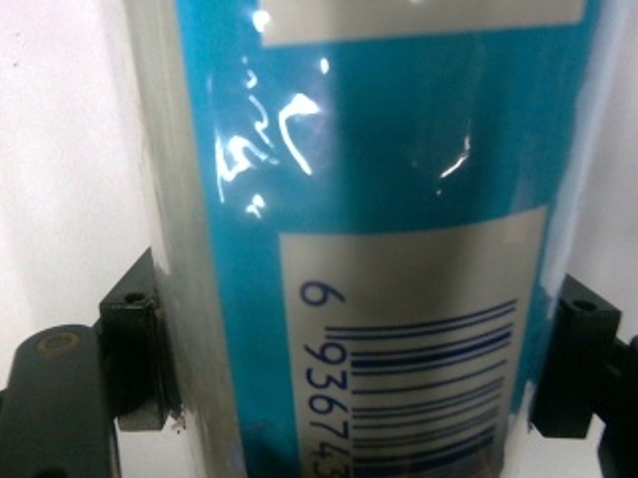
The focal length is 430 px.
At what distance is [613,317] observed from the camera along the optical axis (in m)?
0.077

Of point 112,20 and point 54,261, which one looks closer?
point 112,20

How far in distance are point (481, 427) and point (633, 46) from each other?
0.356ft

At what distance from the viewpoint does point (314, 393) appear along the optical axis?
0.192 ft

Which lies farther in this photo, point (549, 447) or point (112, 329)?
point (549, 447)

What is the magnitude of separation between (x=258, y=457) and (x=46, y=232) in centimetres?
10.9

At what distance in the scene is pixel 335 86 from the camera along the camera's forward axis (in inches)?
1.84

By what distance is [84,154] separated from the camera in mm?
123

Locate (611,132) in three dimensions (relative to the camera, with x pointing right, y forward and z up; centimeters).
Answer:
(8.0, 12.4, 2.9)

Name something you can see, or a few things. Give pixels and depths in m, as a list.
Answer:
- tube (369,200): 0.050 m

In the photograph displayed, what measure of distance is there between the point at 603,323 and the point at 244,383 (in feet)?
0.201

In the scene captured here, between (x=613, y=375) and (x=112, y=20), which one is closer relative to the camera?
(x=613, y=375)

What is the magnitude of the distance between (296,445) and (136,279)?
1.73 inches

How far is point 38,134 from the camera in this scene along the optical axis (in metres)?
0.121

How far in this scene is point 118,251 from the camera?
5.29 inches

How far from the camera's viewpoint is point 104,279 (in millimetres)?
138

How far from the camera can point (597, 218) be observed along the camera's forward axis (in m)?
0.133

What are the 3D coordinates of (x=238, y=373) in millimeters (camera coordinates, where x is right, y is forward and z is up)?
(-11, 60, -19)
